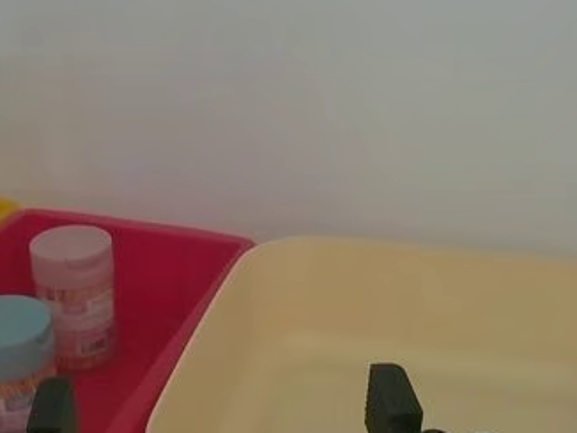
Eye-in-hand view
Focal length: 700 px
What distance is pixel [110, 89] from the camera at?
[1] 310 millimeters
[2] 1304 millimeters
[3] 808 millimeters
[4] 501 millimeters
Answer: [4]
What depth would a depth sensor at the camera report for pixel [262, 382]?
[1] 421 millimeters
[2] 936 millimeters
[3] 628 millimeters
[4] 282 millimeters
Answer: [1]
Between pixel [91, 152] and pixel [142, 92], what's the distance?
[1] 121 millimeters
[2] 67 millimeters
Answer: [2]
What's the camera's distance to pixel [411, 165]?
[1] 314 millimeters
[2] 469 millimeters
Answer: [2]
please estimate depth for pixel [294, 241]
[1] 117 millimeters
[2] 228 millimeters
[3] 444 millimeters
Answer: [3]
What's the z-distance of pixel [91, 152] from the camera?
[1] 1196 millimeters
[2] 790 millimeters
[3] 1809 millimeters
[4] 522 millimeters
Answer: [4]
